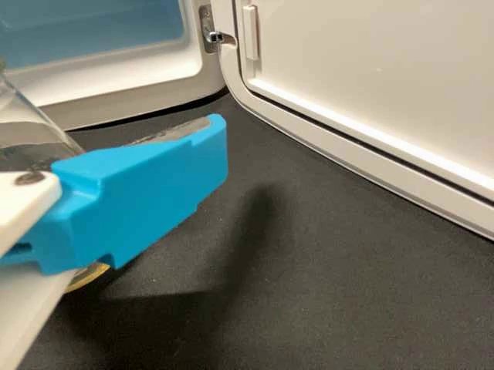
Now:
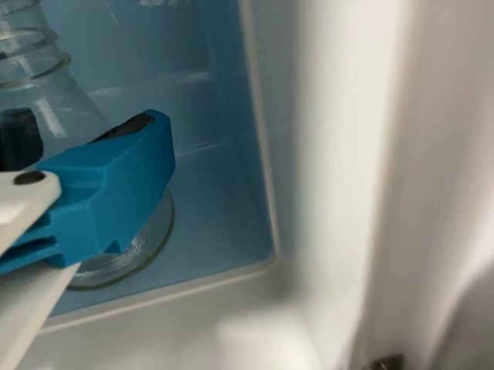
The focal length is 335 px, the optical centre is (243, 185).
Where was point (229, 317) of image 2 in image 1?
[158, 54]
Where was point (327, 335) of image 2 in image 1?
[192, 22]
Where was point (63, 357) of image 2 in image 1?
[70, 70]
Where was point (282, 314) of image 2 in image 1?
[184, 51]
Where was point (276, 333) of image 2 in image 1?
[180, 56]
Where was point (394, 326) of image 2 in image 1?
out of view
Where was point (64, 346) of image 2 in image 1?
[70, 67]
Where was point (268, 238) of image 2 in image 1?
[181, 26]
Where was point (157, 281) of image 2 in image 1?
[119, 47]
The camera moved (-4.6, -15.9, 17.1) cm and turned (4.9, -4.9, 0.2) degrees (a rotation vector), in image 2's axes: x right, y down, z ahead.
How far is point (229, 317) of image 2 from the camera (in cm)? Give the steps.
Match in image 1: (158, 54)
Lens distortion: small
Corrected for the turn = (158, 54) rotated by (-4.9, 4.9, -0.2) degrees = (190, 88)
Shift in y = 88 - 317 = -229 px
Pixels from centre = 88 - 185 = -97 px
Depth = (focal length × move down - pixels from centre × move ahead) / shift = (335 × (-15.9) - (-97) × 17.1) / (-229) = (-5326.5 - (-1658.7)) / (-229) = -3667.8 / (-229) = 16.0 cm
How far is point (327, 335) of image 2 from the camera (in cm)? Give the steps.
Match in image 1: (192, 22)
Lens distortion: small
Corrected for the turn = (192, 22) rotated by (-4.9, 4.9, -0.2) degrees = (222, 58)
Shift in y = 58 - 335 = -277 px
Pixels from centre = 58 - 185 = -127 px
Depth = (focal length × move down - pixels from centre × move ahead) / shift = (335 × (-15.9) - (-127) × 17.1) / (-277) = (-5326.5 - (-2171.7)) / (-277) = -3154.8 / (-277) = 11.4 cm
